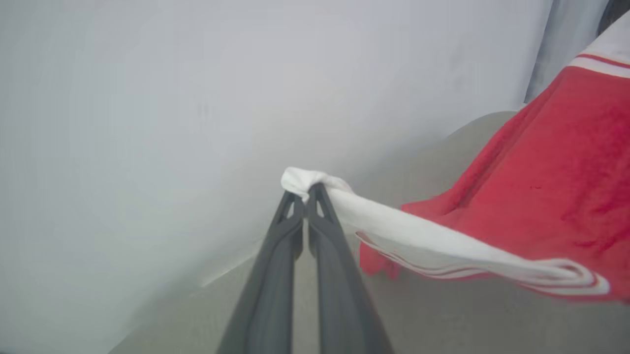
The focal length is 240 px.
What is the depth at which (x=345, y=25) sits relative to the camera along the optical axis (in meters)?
0.476

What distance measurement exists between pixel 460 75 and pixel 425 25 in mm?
202

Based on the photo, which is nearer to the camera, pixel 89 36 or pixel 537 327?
pixel 537 327

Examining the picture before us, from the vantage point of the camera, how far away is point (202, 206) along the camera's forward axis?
0.540 meters

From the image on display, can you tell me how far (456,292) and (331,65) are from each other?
1.508 ft

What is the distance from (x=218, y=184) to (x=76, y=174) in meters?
0.246

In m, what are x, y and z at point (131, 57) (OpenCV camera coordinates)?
(-0.288, -0.179, 0.368)

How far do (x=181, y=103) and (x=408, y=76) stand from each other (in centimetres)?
51.0

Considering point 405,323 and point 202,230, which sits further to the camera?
point 202,230

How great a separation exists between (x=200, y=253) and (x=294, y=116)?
41.4cm

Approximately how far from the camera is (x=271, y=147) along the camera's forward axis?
53.8 centimetres

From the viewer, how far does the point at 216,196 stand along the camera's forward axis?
54.4cm

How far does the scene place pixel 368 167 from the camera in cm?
68.6

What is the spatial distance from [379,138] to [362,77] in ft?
0.577

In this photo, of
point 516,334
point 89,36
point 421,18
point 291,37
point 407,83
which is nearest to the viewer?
point 516,334

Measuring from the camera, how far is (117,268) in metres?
0.533

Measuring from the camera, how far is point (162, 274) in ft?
1.933

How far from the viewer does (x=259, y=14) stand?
411mm

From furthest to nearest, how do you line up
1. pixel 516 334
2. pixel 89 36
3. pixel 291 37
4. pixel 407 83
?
pixel 407 83 → pixel 291 37 → pixel 89 36 → pixel 516 334

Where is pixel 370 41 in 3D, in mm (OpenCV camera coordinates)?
(121, -277, 510)

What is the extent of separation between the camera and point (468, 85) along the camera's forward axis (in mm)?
685

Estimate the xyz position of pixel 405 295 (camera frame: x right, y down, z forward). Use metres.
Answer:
(0.135, 0.183, 0.350)
